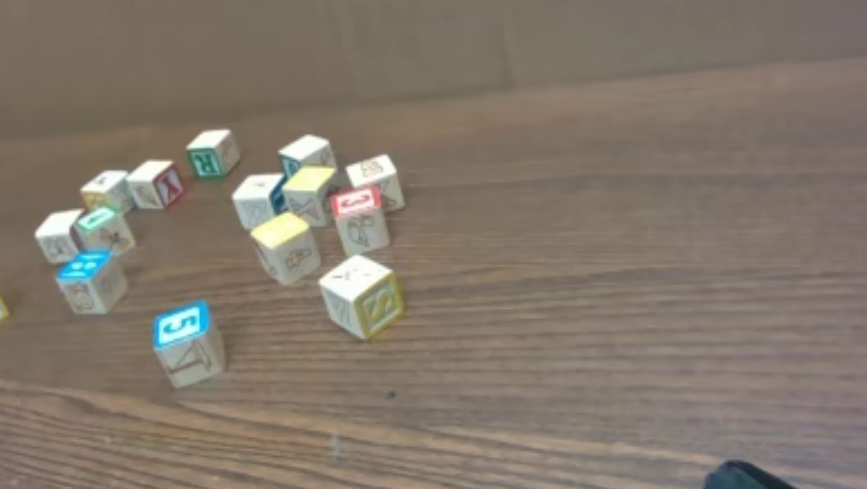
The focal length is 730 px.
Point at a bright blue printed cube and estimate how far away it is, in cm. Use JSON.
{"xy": [88, 279], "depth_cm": 47.4}
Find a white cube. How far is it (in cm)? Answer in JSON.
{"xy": [189, 346], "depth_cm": 39.2}
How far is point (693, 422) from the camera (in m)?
0.300
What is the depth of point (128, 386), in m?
0.415
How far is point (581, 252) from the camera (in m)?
0.414
